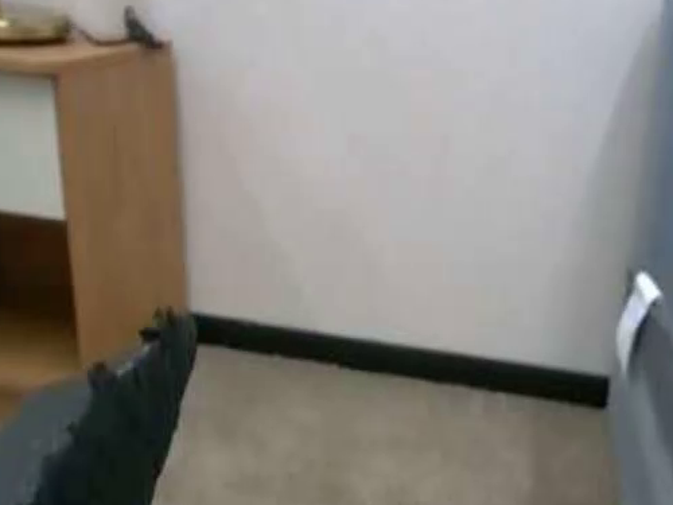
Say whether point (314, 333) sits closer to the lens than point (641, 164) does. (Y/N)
N.
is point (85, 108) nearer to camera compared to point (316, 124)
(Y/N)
Y.
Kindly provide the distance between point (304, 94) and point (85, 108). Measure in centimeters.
About 36.4 cm, straight-line.
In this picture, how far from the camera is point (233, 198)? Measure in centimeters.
Looks like 126.8 cm.
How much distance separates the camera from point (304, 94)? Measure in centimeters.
It's roughly 119.7 cm from the lens.
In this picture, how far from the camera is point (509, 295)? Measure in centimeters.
Roughly 116.6 cm.
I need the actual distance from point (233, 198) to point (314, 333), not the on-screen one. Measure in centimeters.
Around 24.1 cm.
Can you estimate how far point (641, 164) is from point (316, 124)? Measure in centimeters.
56.1 cm or so.
